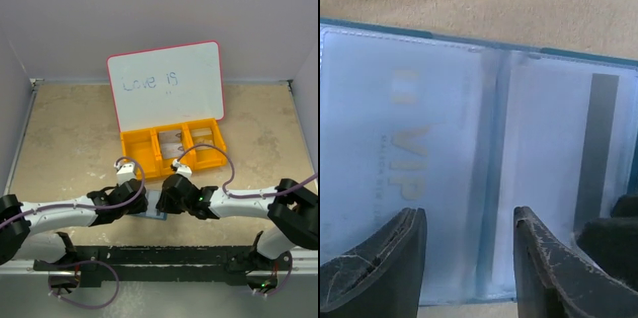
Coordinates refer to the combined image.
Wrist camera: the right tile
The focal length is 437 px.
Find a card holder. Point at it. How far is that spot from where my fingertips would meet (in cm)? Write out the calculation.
Where the fingertips would meet: at (467, 218), depth ≈ 14.8 cm
Card holder: at (460, 151), depth ≈ 16.2 cm
Forward = object depth − fingertip depth = 16.2 − 14.8 = 1.4 cm
Right of the fingertips ≈ -0.4 cm
Down from the fingertips ≈ -2.3 cm
Distance = √(forward² + right² + down²) = √(1.4² + (-0.4)² + (-2.3)²) = 2.7 cm
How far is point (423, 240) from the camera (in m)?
0.141
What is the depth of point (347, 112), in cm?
14.6
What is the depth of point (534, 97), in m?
0.170
